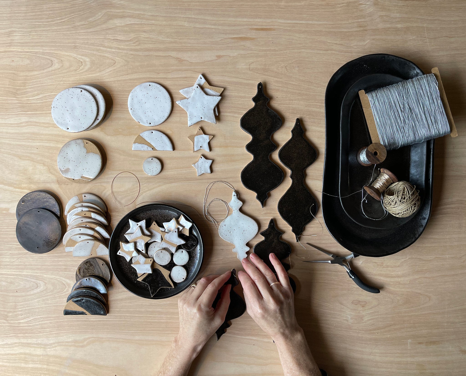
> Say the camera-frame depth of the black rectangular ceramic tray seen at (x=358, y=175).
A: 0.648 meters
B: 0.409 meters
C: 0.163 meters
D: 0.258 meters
A: 0.648 meters
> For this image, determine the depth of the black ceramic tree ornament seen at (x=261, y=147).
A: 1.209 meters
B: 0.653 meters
B: 0.653 meters
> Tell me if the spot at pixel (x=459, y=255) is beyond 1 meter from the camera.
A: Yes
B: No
B: No
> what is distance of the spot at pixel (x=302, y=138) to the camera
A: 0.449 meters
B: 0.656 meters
B: 0.656 meters
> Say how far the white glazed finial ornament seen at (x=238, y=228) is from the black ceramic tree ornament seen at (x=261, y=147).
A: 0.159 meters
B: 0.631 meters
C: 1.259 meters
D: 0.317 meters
A: 0.159 meters
